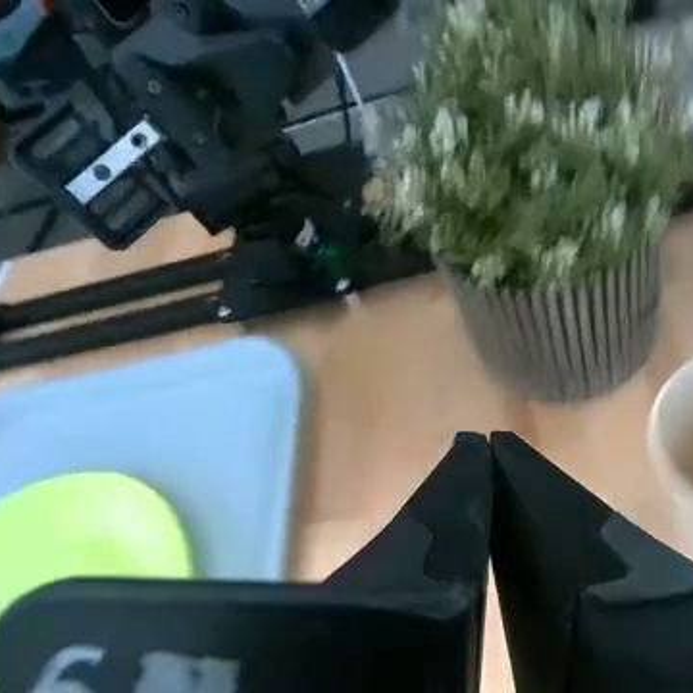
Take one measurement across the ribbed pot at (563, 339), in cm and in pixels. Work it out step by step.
Actual size ~ 11.0 cm
Edge pixels: (473, 339), (656, 317)
Apparent size = sqrt((656 - 473)**2 + (339 - 317)**2) = 184 px
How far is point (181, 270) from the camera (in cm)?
58.7
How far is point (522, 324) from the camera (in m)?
0.34
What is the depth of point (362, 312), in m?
0.51
